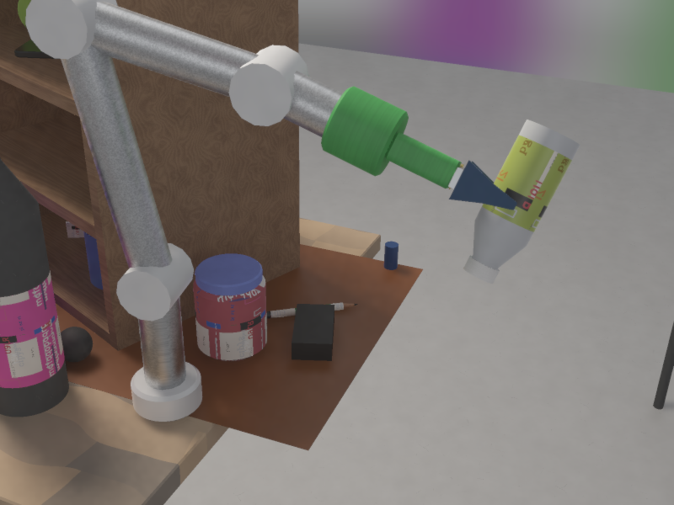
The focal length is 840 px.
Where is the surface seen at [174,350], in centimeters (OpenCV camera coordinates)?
(-17.4, 10.6, 90.8)

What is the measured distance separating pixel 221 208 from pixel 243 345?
0.187 meters

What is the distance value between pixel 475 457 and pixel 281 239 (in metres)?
1.276

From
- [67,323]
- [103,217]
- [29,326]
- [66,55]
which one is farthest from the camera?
[67,323]

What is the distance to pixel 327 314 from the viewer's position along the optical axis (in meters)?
1.082

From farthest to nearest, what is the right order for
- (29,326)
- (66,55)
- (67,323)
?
(67,323), (29,326), (66,55)

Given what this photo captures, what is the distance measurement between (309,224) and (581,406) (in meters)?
1.403

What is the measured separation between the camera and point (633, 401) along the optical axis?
2.464 meters

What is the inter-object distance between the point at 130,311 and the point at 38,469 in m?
0.185

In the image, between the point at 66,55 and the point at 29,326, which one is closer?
the point at 66,55

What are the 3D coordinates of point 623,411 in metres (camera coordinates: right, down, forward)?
(0.822, 0.456, 2.426)

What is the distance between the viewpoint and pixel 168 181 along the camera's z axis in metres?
1.011

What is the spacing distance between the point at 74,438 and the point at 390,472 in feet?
4.603

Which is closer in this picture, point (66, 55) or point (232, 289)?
point (66, 55)

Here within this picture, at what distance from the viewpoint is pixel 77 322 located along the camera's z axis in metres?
1.101

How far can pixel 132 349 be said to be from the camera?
1.050 metres

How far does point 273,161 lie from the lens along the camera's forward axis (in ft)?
3.691

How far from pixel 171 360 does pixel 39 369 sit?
14.5 centimetres

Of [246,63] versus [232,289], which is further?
[232,289]

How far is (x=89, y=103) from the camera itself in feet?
2.553

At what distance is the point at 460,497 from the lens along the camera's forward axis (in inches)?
83.29

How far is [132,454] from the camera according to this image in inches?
34.80

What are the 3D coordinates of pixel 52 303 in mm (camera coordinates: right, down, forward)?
(-308, 55, 915)
